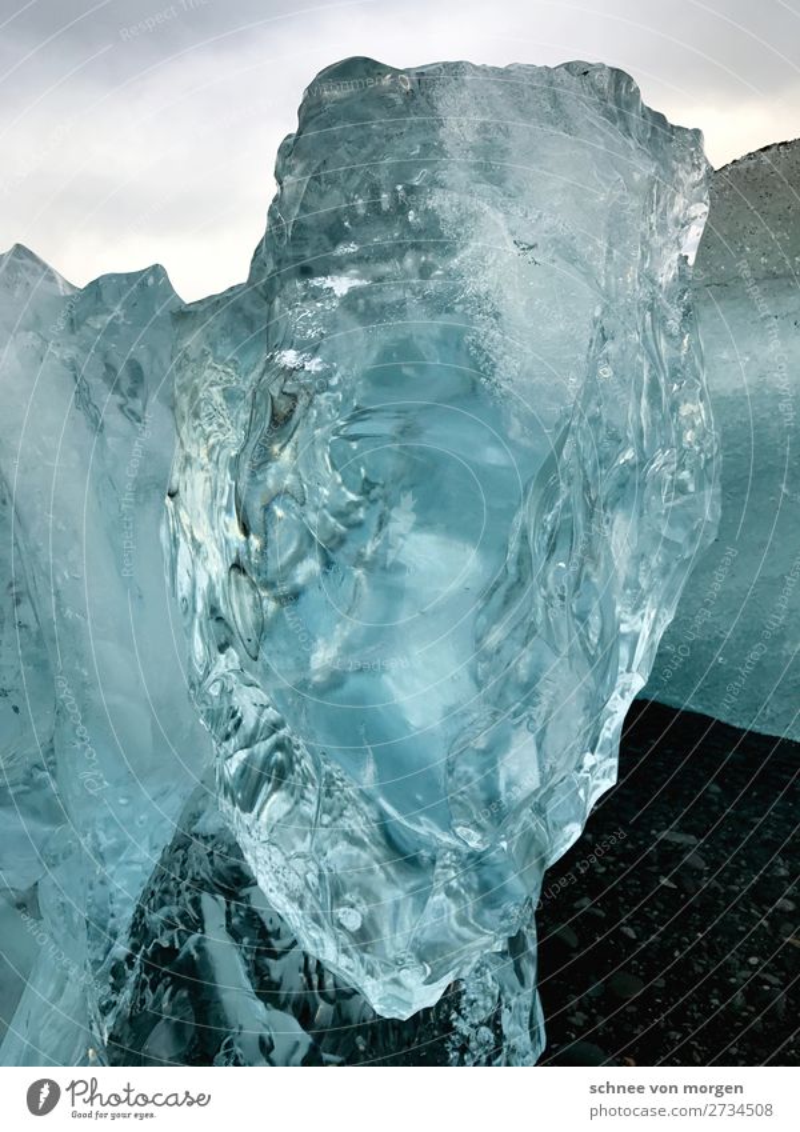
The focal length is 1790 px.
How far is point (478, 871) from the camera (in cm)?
136.1
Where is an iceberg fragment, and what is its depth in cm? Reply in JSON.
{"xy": [442, 500], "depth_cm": 135.1}
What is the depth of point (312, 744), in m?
1.393
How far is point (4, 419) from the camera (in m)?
1.683
